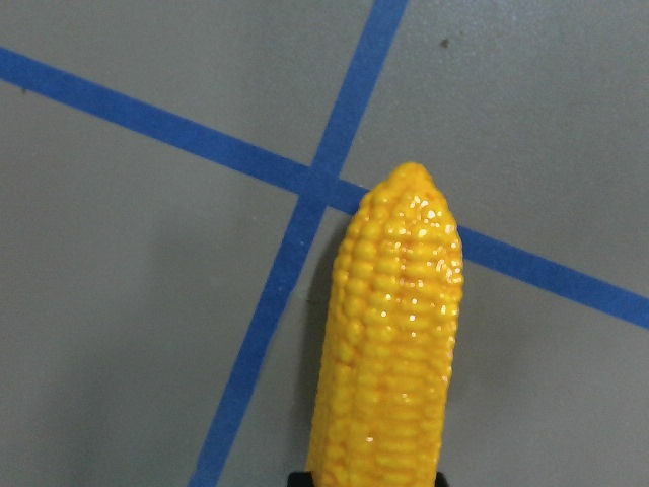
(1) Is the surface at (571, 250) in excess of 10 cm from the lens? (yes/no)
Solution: Yes.
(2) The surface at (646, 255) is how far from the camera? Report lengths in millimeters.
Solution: Roughly 157 mm.
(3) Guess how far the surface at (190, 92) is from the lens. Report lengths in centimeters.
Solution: Roughly 15.1 cm.
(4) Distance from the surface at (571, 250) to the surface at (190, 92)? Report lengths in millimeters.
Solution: Roughly 137 mm.
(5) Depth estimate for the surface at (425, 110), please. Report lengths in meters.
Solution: Roughly 0.151 m.
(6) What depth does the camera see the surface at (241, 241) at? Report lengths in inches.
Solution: Roughly 6.2 in.
